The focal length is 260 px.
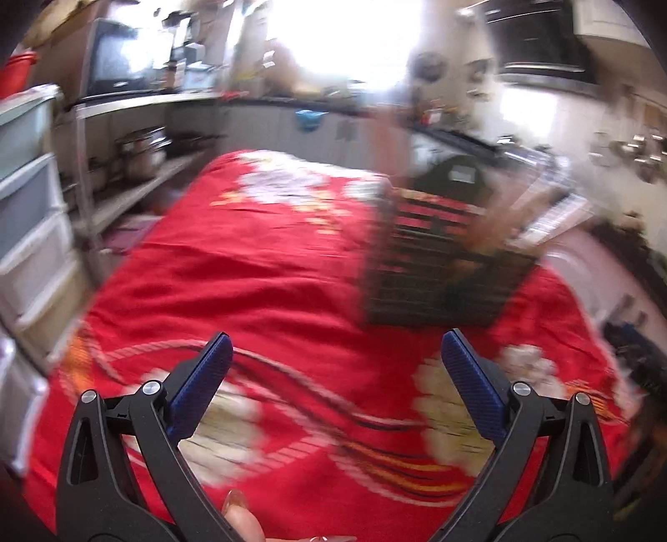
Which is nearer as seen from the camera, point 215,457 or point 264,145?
point 215,457

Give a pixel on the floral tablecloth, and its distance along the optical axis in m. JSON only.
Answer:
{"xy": [259, 267], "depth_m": 0.267}

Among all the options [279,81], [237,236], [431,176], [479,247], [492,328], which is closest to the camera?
[479,247]

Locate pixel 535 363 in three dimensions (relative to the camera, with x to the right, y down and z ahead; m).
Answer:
(0.236, 0.114, 0.215)

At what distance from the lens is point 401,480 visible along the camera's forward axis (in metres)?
0.122

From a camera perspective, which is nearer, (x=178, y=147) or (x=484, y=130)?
(x=178, y=147)

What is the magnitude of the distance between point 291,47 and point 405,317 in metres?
2.270

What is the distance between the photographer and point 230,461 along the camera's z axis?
0.114 m

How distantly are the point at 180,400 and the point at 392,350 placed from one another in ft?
0.619

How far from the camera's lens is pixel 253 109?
135.9 centimetres

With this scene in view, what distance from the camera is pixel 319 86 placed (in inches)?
68.59

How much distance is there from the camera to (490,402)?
6.4cm

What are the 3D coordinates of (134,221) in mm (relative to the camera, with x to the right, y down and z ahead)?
(-762, -172, 759)

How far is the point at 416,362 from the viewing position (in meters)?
0.208

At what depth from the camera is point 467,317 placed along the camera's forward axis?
0.807 feet

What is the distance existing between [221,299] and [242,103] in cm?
159.6

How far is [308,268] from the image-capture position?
0.278 m

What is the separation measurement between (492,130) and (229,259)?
6.290 ft

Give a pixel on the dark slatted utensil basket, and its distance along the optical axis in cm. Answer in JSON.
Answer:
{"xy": [438, 271], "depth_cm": 20.2}
